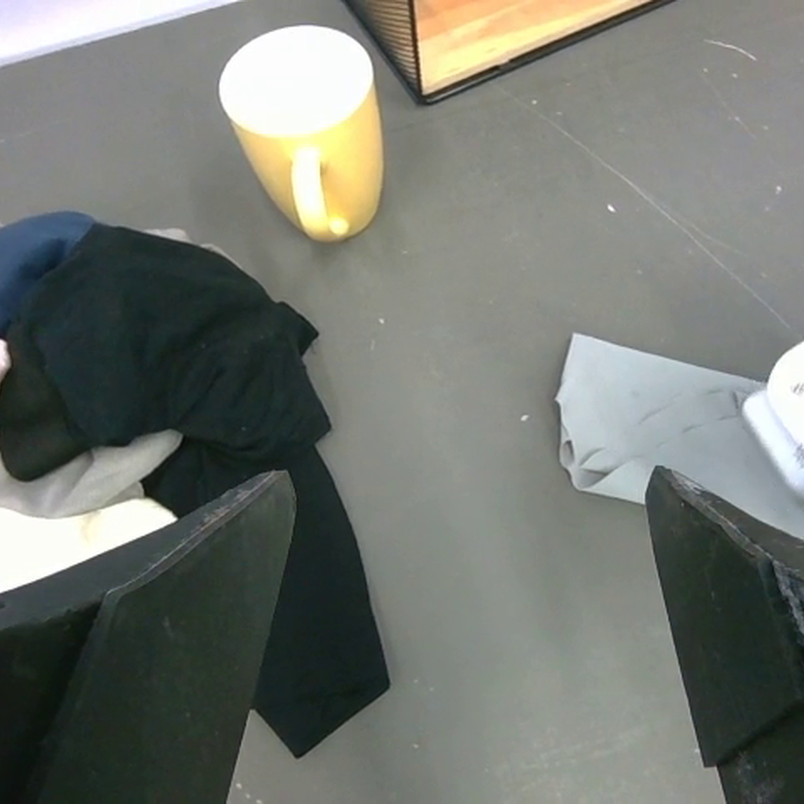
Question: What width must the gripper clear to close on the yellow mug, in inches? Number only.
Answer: 3.0

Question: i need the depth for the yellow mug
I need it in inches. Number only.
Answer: 13.4

